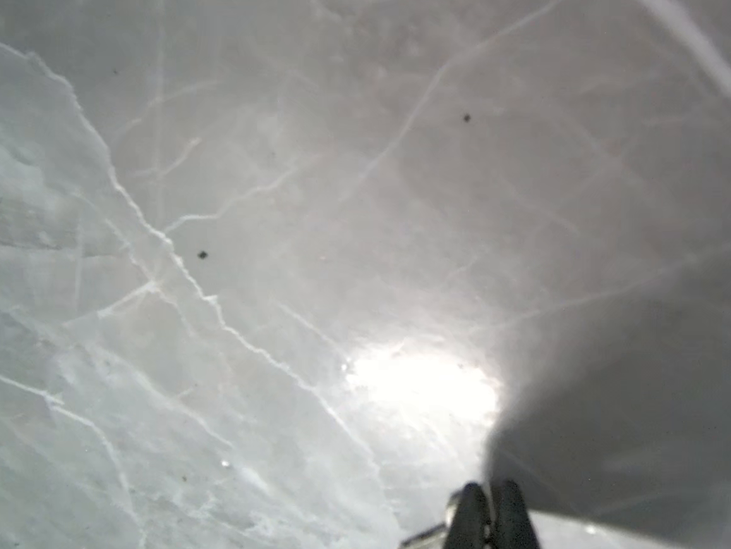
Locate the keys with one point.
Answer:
(422, 540)

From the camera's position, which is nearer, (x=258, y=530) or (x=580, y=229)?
(x=580, y=229)

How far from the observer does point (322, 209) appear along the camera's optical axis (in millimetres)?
101

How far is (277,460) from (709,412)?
0.112 metres

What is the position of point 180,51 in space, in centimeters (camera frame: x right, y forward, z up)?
(-3.9, 10.9, 4.7)

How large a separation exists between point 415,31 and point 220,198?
0.062m

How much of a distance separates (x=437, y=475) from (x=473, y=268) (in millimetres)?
52

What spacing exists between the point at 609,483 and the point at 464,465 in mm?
33

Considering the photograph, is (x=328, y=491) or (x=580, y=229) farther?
(x=328, y=491)

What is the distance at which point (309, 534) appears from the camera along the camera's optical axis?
0.136m

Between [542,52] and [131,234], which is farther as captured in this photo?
[131,234]

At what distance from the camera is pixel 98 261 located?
14.8 centimetres

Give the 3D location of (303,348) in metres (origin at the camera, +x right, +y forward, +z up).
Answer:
(-0.014, 0.116, -0.017)

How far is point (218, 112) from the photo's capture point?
109 mm

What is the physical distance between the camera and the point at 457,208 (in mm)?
83

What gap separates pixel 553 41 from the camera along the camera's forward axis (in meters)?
0.065

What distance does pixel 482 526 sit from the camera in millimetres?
78

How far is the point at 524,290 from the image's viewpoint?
0.262 ft
